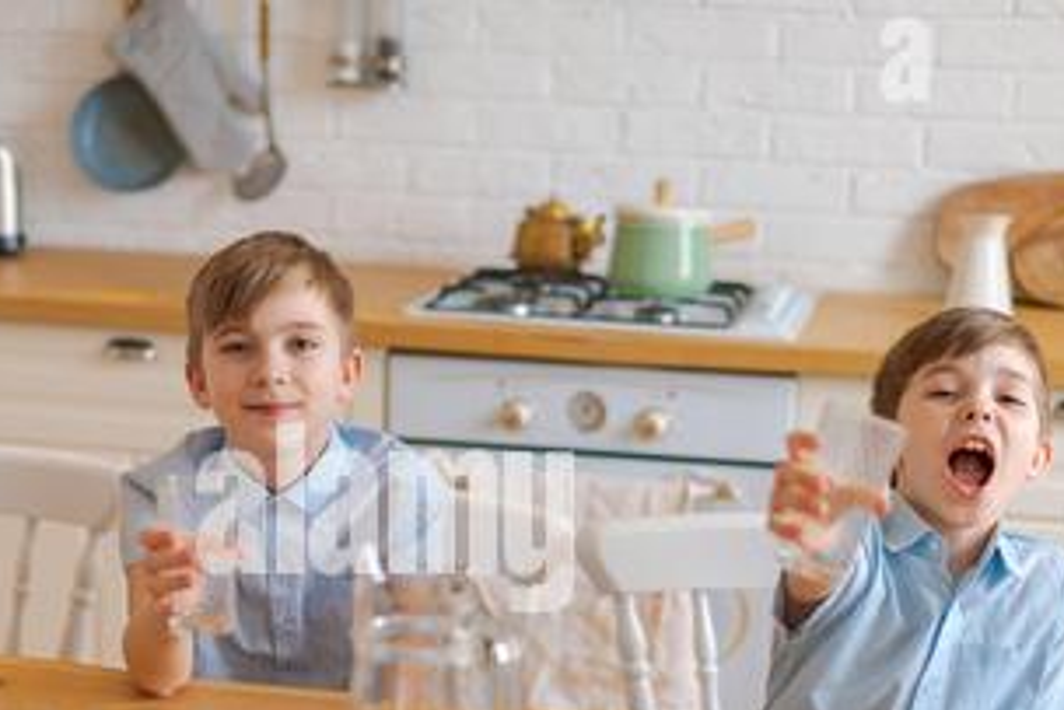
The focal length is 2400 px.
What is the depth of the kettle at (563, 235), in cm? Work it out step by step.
Edge pixels: (513, 237), (605, 237)
True span ≈ 14.9 cm
Span in pixels = 605 - 513 = 92 px
Distance from the camera = focal length · true span / span in pixels = 2400 · 14.9 / 92 = 388.7 cm
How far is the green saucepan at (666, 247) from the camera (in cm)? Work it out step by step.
Edge pixels: (609, 251), (713, 251)
True span ≈ 16.0 cm
Span in pixels = 713 - 609 = 104 px
Distance from the camera = focal length · true span / span in pixels = 2400 · 16.0 / 104 = 369.2 cm
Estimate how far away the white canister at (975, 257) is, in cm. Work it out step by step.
Edge pixels: (979, 213), (979, 308)
True span ≈ 14.3 cm
Span in pixels = 308 - 213 = 95 px
Distance from the camera = focal length · true span / span in pixels = 2400 · 14.3 / 95 = 361.3 cm
